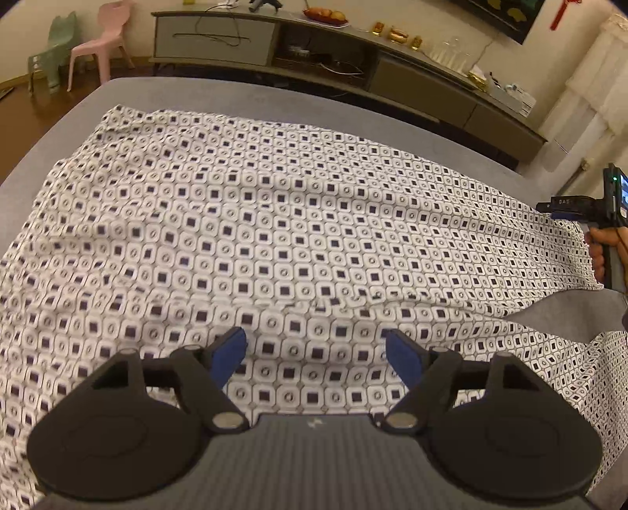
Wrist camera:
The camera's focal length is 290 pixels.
measured distance the long low cabinet at (393,75) to the spot at (303,394) (mm): 1489
farther of the garment at (275,220) and the long low cabinet at (393,75): long low cabinet
the spot at (458,127) behind the spot at (461,79) (depth) (mm): 211
lens-to-spot at (348,402) distance (mm): 166
